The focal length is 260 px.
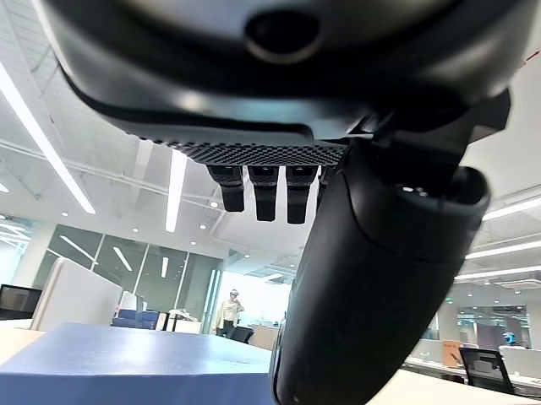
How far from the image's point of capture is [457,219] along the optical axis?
0.055 m

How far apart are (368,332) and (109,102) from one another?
8.3cm

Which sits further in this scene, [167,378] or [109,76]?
[167,378]

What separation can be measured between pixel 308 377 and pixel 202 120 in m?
0.076

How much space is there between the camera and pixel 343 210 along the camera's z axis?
0.064 m

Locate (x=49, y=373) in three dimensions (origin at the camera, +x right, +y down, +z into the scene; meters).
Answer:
(-0.110, 0.076, 0.119)

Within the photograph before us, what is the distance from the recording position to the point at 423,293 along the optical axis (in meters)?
0.061

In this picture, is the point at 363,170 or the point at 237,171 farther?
the point at 237,171

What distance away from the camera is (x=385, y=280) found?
61 mm

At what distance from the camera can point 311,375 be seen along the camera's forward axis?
75 mm

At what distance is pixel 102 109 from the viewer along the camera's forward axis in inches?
2.32

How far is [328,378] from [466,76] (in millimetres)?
80

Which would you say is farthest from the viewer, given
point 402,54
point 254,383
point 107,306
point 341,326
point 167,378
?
point 107,306

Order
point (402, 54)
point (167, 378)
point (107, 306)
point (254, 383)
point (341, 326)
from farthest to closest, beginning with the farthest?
1. point (107, 306)
2. point (254, 383)
3. point (167, 378)
4. point (341, 326)
5. point (402, 54)

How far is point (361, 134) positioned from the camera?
63 mm

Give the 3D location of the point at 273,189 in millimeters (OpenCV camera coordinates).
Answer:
(-6, -16, 171)

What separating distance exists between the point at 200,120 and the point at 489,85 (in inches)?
2.39

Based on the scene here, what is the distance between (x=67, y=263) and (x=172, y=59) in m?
0.994

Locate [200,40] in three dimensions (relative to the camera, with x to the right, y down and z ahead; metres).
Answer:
(-0.015, -0.031, 0.047)

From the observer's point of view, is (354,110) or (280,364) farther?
(280,364)

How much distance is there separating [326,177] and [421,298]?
0.084m

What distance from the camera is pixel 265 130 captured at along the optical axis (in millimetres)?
64

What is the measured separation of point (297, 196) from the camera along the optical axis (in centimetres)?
16.7
